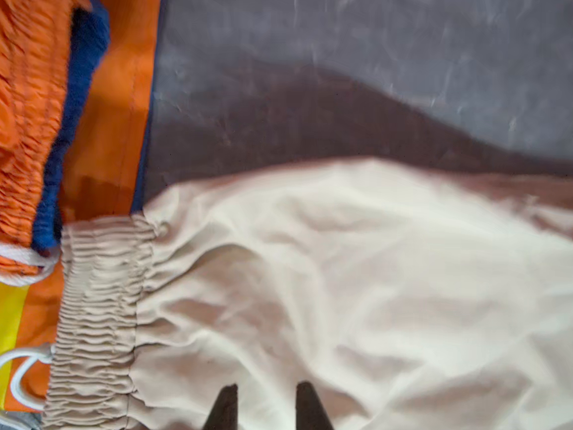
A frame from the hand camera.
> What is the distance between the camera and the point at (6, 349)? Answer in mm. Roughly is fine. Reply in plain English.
The point at (6, 349) sits 195 millimeters from the camera.
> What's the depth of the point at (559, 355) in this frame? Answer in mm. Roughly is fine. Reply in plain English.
The distance from the camera to the point at (559, 355) is 304 millimeters.
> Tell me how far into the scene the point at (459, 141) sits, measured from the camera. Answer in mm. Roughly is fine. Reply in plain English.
The point at (459, 141) appears at a camera distance of 278 millimeters.
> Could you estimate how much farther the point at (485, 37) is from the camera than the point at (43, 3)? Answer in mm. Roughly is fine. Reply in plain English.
The offset in depth of the point at (485, 37) relative to the point at (43, 3) is 117 millimeters.
